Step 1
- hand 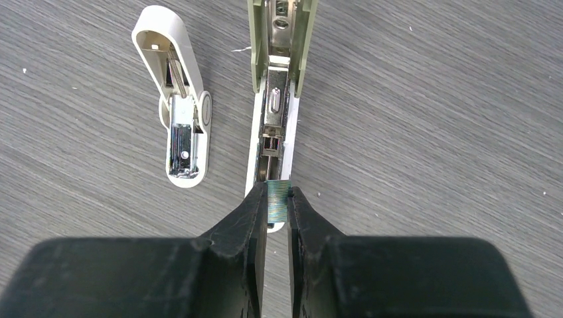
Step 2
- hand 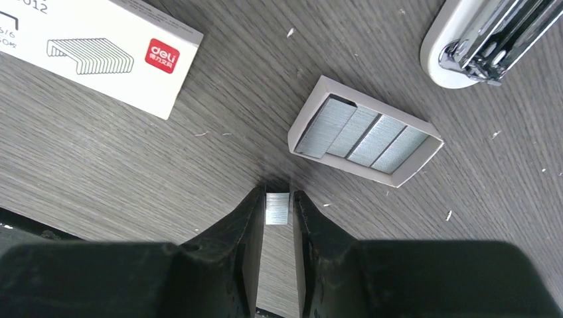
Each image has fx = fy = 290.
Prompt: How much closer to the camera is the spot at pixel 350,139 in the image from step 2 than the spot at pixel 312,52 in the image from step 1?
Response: 3.3in

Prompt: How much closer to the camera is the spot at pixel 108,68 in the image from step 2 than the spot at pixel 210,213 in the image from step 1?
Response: 4.8in

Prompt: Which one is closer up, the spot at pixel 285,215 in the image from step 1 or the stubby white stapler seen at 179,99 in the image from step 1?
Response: the spot at pixel 285,215 in the image from step 1

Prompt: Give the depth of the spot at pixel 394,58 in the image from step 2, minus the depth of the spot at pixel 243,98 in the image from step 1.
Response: -3.9in

